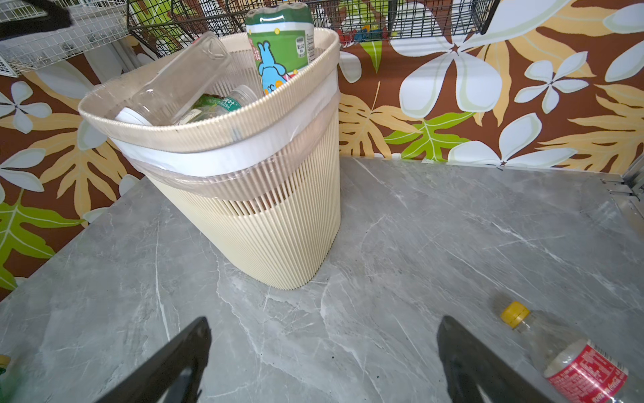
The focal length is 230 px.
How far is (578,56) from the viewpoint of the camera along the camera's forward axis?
36.9cm

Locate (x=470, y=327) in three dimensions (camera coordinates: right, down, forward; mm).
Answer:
(207, 163, 312)

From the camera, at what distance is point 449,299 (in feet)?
1.110

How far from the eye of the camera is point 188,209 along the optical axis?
10.71 inches

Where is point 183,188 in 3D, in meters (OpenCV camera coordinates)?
(-0.125, -0.010, 0.207)

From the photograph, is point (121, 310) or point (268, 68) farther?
point (121, 310)

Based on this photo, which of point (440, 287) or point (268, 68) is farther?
point (440, 287)

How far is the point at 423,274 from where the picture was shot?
36.9 cm

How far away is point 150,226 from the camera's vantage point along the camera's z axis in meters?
0.538

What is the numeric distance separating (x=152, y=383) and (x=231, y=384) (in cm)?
31.4

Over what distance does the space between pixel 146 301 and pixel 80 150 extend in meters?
0.443

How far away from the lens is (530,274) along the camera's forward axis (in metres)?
0.346

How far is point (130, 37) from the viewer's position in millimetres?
605

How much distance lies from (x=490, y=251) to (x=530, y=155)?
0.269 meters

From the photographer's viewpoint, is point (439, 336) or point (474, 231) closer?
point (439, 336)

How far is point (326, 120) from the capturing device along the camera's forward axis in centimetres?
25.5

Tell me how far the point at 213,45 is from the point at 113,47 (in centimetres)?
48.2

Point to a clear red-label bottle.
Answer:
(578, 362)
